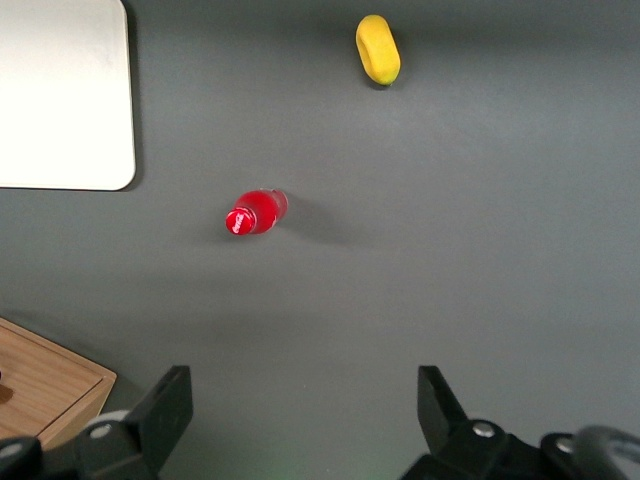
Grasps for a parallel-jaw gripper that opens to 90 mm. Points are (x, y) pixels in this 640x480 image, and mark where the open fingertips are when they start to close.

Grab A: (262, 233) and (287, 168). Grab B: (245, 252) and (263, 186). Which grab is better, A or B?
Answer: B

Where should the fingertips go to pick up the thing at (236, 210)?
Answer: [[226, 194], [269, 238]]

